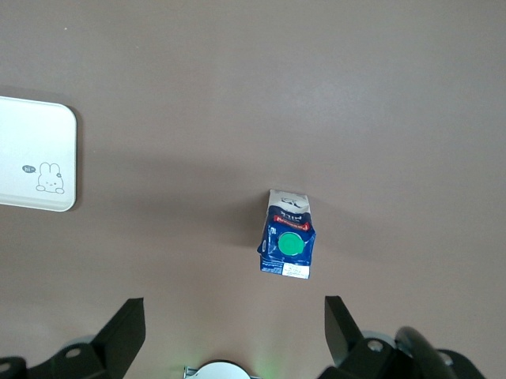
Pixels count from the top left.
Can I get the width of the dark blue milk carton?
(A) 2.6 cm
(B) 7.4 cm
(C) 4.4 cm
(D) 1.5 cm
B
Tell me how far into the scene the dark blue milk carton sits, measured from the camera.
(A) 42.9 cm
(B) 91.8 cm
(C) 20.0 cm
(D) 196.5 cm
A
